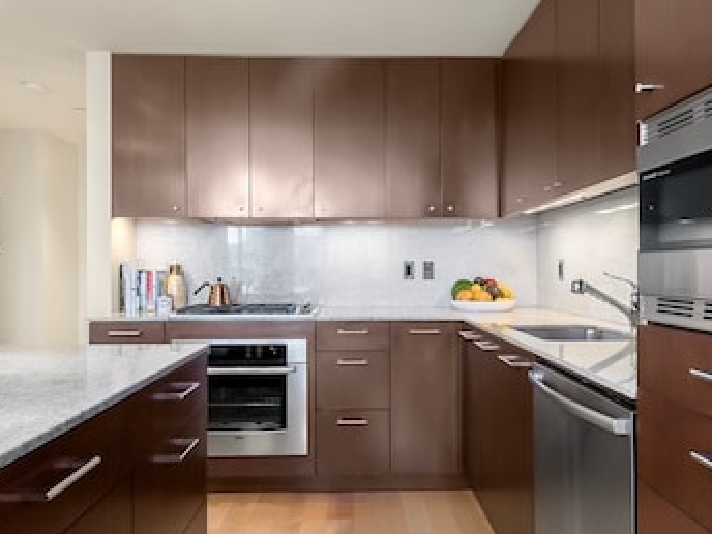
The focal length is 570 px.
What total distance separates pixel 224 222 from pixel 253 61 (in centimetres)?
99

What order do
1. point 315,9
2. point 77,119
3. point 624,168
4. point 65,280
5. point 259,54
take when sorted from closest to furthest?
point 624,168, point 315,9, point 259,54, point 77,119, point 65,280

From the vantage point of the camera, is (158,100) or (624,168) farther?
(158,100)

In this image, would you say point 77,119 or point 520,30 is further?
point 77,119

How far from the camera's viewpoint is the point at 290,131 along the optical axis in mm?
3367

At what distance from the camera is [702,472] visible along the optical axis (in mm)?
997

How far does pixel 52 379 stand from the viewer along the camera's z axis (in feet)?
4.02

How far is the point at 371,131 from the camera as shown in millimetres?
3380

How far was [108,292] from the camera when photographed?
3348mm

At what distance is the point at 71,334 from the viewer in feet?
20.5

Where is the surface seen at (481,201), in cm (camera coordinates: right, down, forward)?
(74, -38, 338)

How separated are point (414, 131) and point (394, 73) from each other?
359mm

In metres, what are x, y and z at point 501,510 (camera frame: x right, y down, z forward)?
(0.59, 0.98, 2.27)

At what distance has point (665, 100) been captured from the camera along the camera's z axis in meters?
1.16

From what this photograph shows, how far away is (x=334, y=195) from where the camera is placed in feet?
11.1

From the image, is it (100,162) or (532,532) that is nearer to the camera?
(532,532)

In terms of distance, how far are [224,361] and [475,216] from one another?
1656mm

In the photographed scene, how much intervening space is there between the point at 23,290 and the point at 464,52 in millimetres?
4757

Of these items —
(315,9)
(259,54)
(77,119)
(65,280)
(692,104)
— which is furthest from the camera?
(65,280)

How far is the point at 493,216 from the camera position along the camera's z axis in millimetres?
3379

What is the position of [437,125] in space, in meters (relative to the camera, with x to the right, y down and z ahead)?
(0.48, -0.83, 3.39)

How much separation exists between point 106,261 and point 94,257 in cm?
8

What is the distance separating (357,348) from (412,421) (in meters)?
0.49
